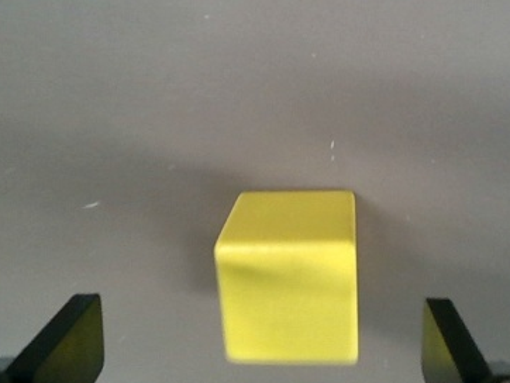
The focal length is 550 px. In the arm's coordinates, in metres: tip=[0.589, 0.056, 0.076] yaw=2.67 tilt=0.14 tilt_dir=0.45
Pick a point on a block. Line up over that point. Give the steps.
Block: at (286, 245)
Where the gripper would land: (278, 265)
Error right in the picture: about 0.004 m
Error up in the picture: about 0.006 m
Picture right, in the arm's axes = (cos(yaw), sin(yaw)) = (cos(2.67), sin(2.67)) = (-0.891, 0.454)
Picture up, in the arm's axes = (-sin(yaw), cos(yaw)) = (-0.454, -0.891)
Move = error right * picture right + error up * picture up = 0.004 * (-0.891, 0.454) + 0.006 * (-0.454, -0.891) = (-0.006, -0.004) m
Goal = tip + move = (0.589, 0.056) + (-0.006, -0.004) = (0.583, 0.052) m
Length of the move = sqrt((-0.006)^2 + (-0.004)^2) = 0.007 m
Already lined up (within 0.02 m)? 0.007 < 0.02, so yes
